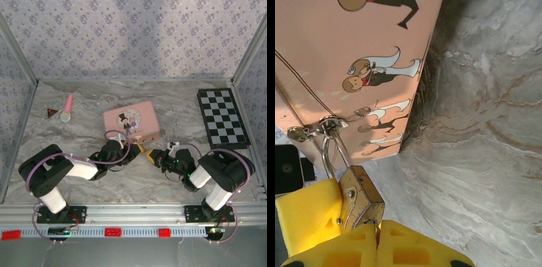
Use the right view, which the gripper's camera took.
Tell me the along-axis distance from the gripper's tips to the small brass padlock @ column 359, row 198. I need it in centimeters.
1.4
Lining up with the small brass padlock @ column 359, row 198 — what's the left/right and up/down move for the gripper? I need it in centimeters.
0.8 left; 0.7 up
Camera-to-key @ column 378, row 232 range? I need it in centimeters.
8.3
